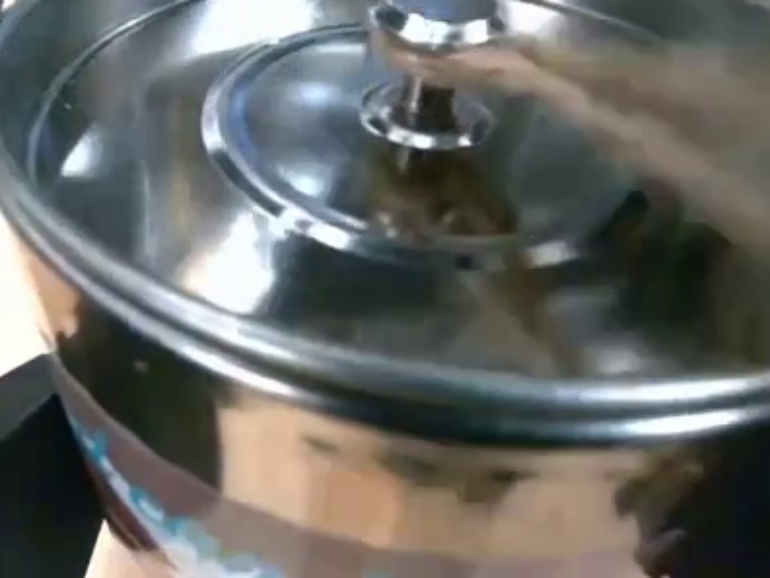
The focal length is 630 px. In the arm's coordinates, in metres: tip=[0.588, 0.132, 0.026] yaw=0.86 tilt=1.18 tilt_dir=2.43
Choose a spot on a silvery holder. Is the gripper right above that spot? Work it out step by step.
Silvery holder: pixel (417, 250)
Where the gripper would land: (374, 339)
Error right in the picture ≈ 0.004 m
Error up in the picture ≈ -0.007 m (measured parallel to the ground, though from here the point appears above the landing spot)
Picture right, in the arm's axes = (cos(yaw), sin(yaw)) = (cos(0.86), sin(0.86)) = (0.652, 0.758)
Picture up, in the arm's axes = (-sin(yaw), cos(yaw)) = (-0.758, 0.652)
Move = error right × picture right + error up × picture up = 0.004 × (0.652, 0.758) + (-0.007) × (-0.758, 0.652) = (0.008, -0.002) m
New position = tip + move = (0.588, 0.132) + (0.008, -0.002) = (0.596, 0.130) m
Length of the move = √(0.008² + (-0.002)²) = 0.008 m
Lined up (within 0.02 m)? 0.008 < 0.02, so yes
